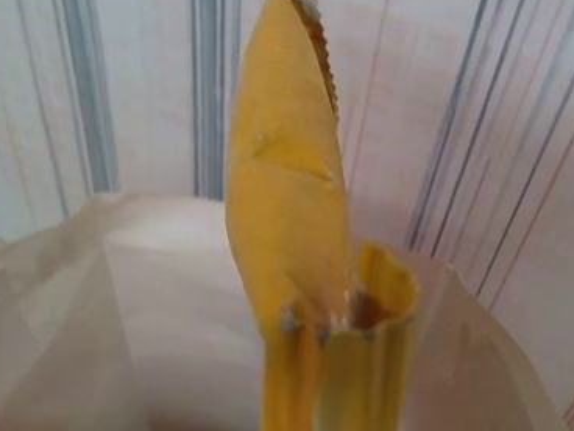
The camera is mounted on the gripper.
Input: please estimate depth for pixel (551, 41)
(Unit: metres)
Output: Roughly 0.244 metres
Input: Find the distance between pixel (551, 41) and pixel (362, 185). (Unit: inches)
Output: Roughly 4.8 inches
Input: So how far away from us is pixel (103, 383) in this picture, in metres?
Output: Roughly 0.247 metres
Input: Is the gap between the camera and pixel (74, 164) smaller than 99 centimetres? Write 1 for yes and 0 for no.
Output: 1
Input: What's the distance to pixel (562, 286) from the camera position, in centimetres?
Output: Roughly 31.1 centimetres
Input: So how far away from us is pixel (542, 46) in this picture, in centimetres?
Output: Roughly 24.7 centimetres
